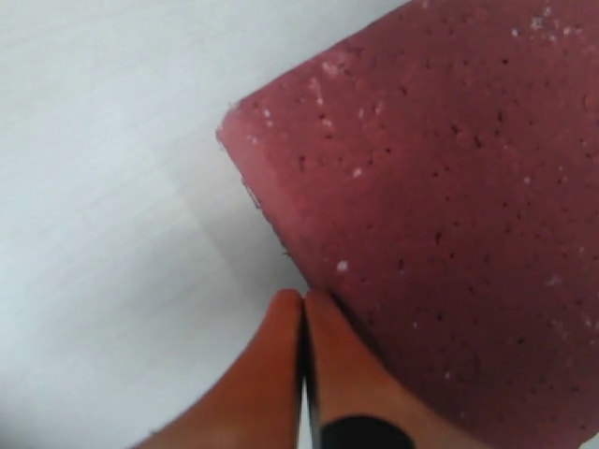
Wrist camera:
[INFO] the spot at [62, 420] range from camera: 14 centimetres.
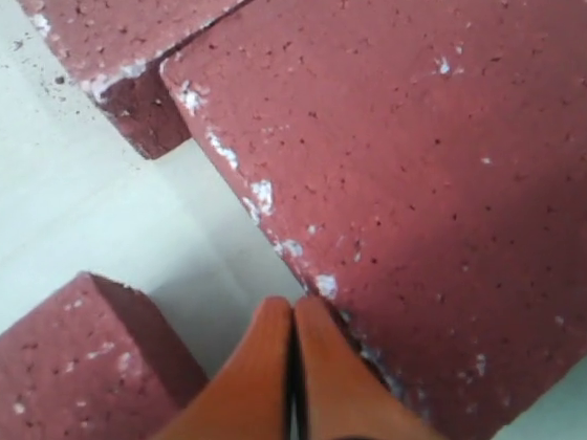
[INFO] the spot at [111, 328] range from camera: 12 centimetres.
